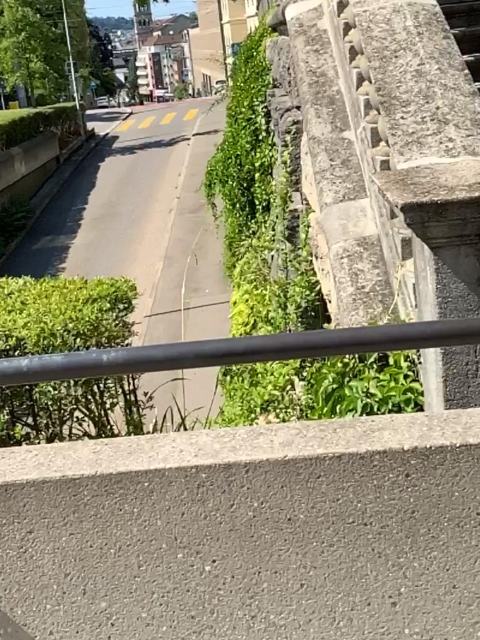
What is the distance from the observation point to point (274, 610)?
2.07m

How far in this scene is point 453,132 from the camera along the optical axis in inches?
126

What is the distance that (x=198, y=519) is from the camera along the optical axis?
201cm

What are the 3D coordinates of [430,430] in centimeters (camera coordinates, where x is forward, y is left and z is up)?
(201, -37, -21)

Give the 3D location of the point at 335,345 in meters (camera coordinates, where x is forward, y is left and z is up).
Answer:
(1.55, -0.15, -0.04)

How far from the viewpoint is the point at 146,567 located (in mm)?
2043

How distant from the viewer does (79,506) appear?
202cm

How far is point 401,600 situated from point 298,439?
0.38 metres

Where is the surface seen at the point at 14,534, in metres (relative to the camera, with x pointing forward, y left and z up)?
(2.03, 0.44, -0.42)

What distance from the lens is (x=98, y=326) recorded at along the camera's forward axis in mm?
3034

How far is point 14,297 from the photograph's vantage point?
9.94 ft

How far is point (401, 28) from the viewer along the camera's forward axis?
12.1 feet

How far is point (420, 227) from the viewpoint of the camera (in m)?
2.71
